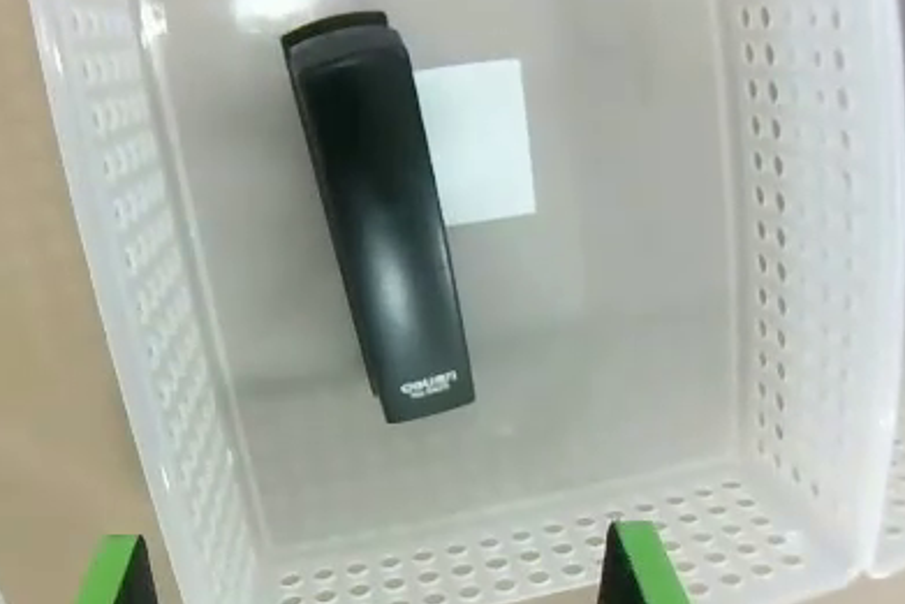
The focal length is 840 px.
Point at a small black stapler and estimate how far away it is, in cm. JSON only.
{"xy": [380, 216], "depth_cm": 21.8}
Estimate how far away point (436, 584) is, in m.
0.28
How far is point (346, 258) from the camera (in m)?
0.23
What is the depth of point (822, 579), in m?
0.24
